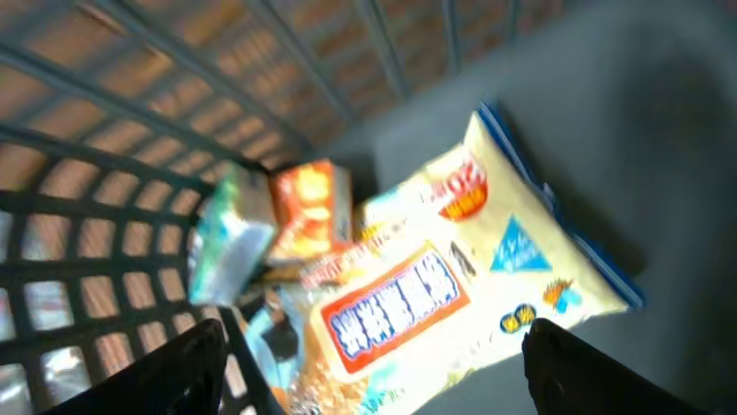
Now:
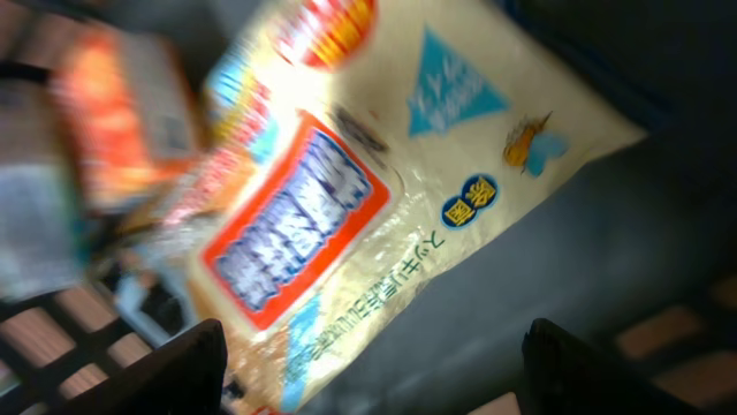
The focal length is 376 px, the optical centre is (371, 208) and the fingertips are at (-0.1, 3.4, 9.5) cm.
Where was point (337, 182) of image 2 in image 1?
[435, 286]
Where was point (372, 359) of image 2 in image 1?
out of view
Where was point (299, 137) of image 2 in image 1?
[419, 252]
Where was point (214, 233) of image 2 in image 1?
[336, 297]
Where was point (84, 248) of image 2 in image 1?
[245, 282]
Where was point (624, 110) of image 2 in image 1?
[617, 290]
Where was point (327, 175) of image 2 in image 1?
[430, 280]
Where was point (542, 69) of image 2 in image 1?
[572, 254]
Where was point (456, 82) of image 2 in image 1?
[523, 248]
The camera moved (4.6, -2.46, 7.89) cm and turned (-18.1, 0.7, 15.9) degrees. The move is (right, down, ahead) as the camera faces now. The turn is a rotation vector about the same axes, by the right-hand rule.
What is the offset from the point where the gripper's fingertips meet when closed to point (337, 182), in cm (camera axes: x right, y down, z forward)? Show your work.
In image 1: (435, 286)
Lens distortion: small
Without the rotation = (435, 286) rotated by (18.1, -0.7, -15.9) degrees = (432, 148)
Parallax in x = 432 − 337 = 95 px
Pixels from centre = 432 − 371 = 61 px
Depth = (focal length × move right − pixels from centre × move ahead) / parallax = (376 × 4.6 − 61 × 7.89) / 95 = (1729.6 − 481.29) / 95 = 1248.31 / 95 = 13.1 cm
Right of the camera = (x − centre x) × depth / focal length = (337 − 371) × 13.1 / 376 = -1.2 cm
Down from the camera = (y − centre y) × depth / focal length = (182 − 208) × 13.1 / 376 = -0.9 cm
From the fingertips = (right, down, depth) − fingertips = (-1.2, -0.9, 13.1) − (-0.1, 3.4, 9.5) = (-1.1, -4.3, 3.6) cm
Between the fingers? no
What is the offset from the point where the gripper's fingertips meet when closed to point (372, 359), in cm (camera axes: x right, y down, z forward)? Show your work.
In image 1: out of view, so can't triangulate
Estimated depth ≈ 19.2 cm
Right of the camera = (x − centre x) × depth / focal length = (372 − 371) × 19.2 / 376 = 0.1 cm
Down from the camera = (y − centre y) × depth / focal length = (359 − 208) × 19.2 / 376 = 7.7 cm
From the fingertips = (right, down, depth) − fingertips = (0.1, 7.7, 19.2) − (-0.1, 3.4, 9.5) = (0.2, 4.3, 9.7) cm
Between the fingers? no
